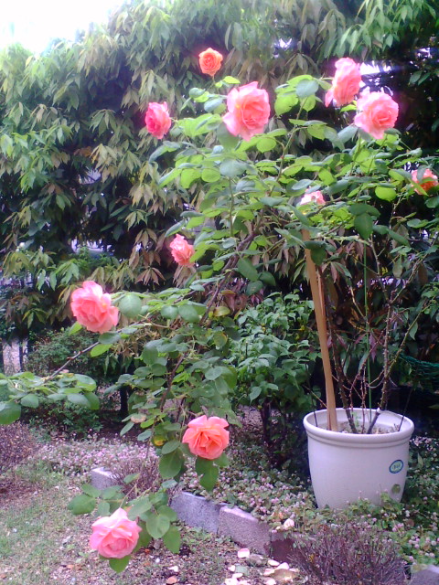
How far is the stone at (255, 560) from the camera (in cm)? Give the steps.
Edge pixels: (245, 557), (265, 562)
Physical span ≈ 6.2 cm
Apparent span = √((265 - 245)² + (562 - 557)²) = 21 px
Focal length ≈ 590 px
Depth = focal length × physical span / apparent span = 590 × 6.2 / 21 = 174.2 cm
